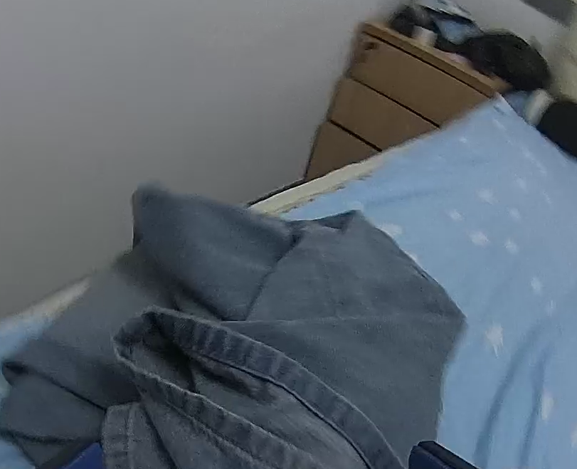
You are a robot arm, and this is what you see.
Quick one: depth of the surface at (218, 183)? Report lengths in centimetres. 129.8 centimetres
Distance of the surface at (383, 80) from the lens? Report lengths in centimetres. 137.7 centimetres
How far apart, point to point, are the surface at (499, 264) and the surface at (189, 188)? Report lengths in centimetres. 77.8 centimetres
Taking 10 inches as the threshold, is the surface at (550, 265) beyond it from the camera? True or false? true
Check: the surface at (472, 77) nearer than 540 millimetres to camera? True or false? false
